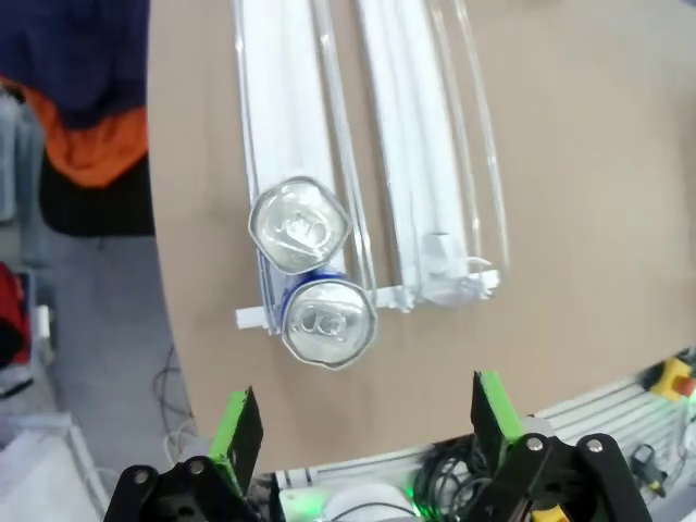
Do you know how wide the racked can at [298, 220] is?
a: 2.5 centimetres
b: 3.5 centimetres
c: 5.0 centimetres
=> c
